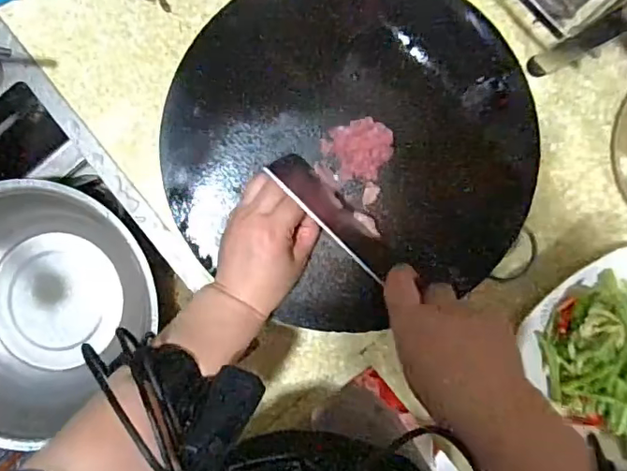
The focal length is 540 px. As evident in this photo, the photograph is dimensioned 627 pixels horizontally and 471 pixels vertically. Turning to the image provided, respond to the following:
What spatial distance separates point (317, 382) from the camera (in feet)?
1.868

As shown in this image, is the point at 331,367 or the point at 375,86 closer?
the point at 375,86

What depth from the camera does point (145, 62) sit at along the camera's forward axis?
54.2cm

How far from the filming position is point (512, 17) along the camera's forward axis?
55.0 centimetres

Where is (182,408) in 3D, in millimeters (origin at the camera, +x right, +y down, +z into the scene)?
(-94, 123, 384)

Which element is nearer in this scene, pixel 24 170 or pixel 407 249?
pixel 407 249

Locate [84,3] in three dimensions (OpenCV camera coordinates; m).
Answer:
(-0.242, -0.246, 0.532)

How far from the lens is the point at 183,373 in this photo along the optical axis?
0.397m

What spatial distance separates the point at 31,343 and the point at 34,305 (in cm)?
5.3

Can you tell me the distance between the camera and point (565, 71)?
561mm

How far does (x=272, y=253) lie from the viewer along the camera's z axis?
18.00 inches

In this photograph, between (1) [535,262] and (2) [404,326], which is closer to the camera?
(2) [404,326]

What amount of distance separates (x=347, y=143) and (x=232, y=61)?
0.138 meters

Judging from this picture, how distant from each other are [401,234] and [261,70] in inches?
8.02

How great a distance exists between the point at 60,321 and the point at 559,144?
0.672 metres

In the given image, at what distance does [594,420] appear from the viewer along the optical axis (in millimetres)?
552

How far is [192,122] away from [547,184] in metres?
0.360

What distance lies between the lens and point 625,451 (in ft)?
1.807

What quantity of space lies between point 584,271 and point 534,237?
52 mm

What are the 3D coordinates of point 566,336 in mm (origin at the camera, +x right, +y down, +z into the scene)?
(232, 92, 546)

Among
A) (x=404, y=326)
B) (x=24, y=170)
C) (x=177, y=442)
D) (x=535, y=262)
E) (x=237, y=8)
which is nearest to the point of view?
(x=177, y=442)

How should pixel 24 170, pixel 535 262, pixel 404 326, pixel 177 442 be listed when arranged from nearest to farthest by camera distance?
1. pixel 177 442
2. pixel 404 326
3. pixel 535 262
4. pixel 24 170

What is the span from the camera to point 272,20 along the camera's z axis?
49.6 centimetres
